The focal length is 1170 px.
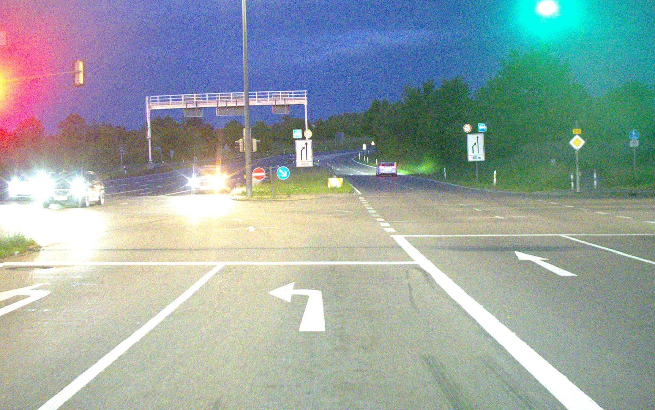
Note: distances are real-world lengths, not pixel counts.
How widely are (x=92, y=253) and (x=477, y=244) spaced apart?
7777 mm

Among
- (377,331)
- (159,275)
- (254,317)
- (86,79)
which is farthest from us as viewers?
(86,79)

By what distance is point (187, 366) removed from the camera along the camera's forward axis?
31.2 feet

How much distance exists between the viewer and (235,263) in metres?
19.8

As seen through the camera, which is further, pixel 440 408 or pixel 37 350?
pixel 37 350

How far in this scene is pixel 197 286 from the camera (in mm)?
16097

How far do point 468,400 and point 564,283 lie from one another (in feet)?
28.3

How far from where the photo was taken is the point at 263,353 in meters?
10.1

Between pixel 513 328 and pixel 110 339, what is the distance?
398cm

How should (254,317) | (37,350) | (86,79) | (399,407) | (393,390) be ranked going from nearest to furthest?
(399,407), (393,390), (37,350), (254,317), (86,79)

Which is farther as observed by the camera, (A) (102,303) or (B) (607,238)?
(B) (607,238)

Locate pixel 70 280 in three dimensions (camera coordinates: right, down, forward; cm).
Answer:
(-367, 114, 1686)

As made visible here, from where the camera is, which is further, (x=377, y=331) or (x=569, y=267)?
(x=569, y=267)

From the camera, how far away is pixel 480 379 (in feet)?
29.3

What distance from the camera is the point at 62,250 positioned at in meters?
23.0

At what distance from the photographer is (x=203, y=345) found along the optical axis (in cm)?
1067

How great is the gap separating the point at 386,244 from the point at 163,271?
278 inches

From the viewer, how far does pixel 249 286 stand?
16.0m

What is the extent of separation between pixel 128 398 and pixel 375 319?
187 inches

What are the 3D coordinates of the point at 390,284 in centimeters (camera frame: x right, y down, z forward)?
(91, 116, 1633)

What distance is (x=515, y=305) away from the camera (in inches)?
542

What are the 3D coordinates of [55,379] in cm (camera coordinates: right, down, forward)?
(-204, 134, 883)

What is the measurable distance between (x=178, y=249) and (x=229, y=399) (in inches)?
604
